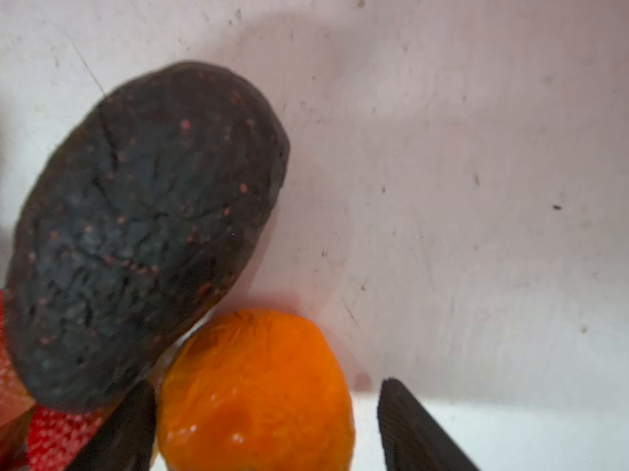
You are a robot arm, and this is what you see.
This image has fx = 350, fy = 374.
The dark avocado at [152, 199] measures 4.5 centimetres across.
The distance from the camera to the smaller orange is 8.2 centimetres.
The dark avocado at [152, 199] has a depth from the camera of 6.5 centimetres.
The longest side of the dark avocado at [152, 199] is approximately 8.0 centimetres.
